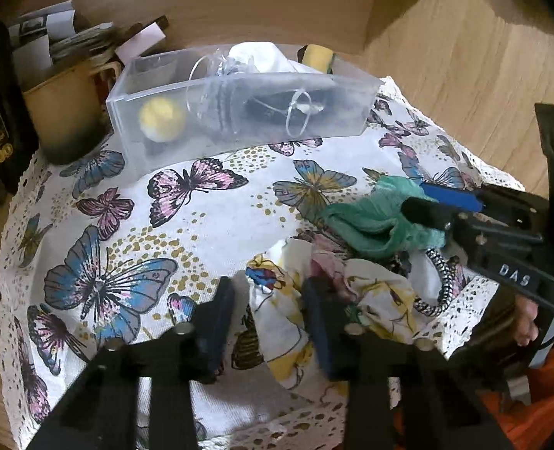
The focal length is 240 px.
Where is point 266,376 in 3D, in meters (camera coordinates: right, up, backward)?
(-0.004, -0.073, -0.098)

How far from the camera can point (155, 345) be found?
6.7 centimetres

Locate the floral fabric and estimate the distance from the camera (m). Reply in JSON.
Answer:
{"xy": [278, 322], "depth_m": 0.101}

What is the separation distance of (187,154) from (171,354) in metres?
0.166

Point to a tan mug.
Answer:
[65,102]

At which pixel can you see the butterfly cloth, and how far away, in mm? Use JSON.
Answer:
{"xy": [208, 214], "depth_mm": 158}

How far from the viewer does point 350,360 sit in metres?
0.066

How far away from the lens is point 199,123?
6.60 inches

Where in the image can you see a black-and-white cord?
(443, 289)

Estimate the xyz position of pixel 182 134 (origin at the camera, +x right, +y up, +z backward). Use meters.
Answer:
(-0.074, 0.072, -0.168)

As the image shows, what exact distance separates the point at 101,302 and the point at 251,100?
0.179 m

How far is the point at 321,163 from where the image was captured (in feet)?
0.678

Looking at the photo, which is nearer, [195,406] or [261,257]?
[195,406]

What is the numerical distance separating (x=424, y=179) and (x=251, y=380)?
0.771ft

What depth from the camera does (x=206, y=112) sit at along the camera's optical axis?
16.1 centimetres

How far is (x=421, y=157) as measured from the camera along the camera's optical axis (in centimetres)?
23.9

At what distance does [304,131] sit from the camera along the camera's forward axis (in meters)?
0.221

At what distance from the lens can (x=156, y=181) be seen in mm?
173

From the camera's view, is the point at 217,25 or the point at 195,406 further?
the point at 217,25

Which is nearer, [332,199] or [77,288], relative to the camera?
[77,288]

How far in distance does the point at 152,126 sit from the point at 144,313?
0.130m
